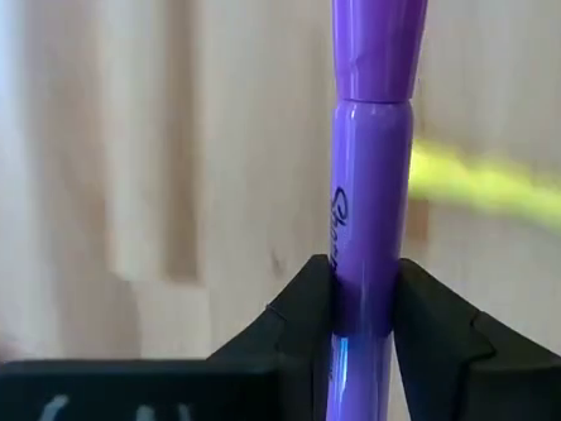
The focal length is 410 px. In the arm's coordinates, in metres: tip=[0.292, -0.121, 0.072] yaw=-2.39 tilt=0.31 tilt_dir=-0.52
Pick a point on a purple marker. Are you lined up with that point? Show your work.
Purple marker: at (372, 167)
Spot straight below the gripper: (368, 280)
Error right in the picture ≈ 0.001 m
Error up in the picture ≈ 0.029 m
Picture right, in the arm's axes = (cos(yaw), sin(yaw)) = (cos(-2.39), sin(-2.39)) = (-0.731, -0.683)
Picture up, in the arm's axes = (-sin(yaw), cos(yaw)) = (0.683, -0.731)
Move = error right × picture right + error up × picture up = 0.001 × (-0.731, -0.683) + 0.029 × (0.683, -0.731) = (0.019, -0.022) m
New position = tip + move = (0.292, -0.121) + (0.019, -0.022) = (0.311, -0.143) m
Length of the move = √(0.019² + (-0.022)²) = 0.029 m
Lined up (within 0.02 m)? 0.029 ≥ 0.02, so no
